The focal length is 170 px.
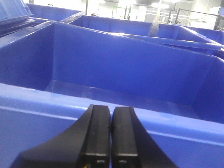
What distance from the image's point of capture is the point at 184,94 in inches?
20.52

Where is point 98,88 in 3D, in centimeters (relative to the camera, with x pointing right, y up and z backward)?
(-2.9, -3.6, -51.4)

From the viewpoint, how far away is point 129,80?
1.652 feet

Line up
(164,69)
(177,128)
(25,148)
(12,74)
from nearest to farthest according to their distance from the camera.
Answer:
(177,128)
(25,148)
(12,74)
(164,69)

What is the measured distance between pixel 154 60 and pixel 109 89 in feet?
0.507

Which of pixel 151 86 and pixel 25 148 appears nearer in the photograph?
pixel 25 148

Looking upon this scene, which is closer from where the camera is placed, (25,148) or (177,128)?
(177,128)

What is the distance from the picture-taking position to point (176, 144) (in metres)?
0.169

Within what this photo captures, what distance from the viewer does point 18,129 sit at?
6.78 inches

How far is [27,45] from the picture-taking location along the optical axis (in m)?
0.314

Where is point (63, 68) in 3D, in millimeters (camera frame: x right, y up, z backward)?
(-127, 23, -498)

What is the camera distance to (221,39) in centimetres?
103.0

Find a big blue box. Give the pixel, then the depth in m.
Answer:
[115,66], 0.488 m

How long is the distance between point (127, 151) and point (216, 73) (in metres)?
0.469

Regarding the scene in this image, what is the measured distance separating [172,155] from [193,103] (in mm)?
398

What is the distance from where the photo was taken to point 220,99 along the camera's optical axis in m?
0.426

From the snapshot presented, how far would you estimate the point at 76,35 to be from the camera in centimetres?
45.7

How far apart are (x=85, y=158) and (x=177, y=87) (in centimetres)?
49.0
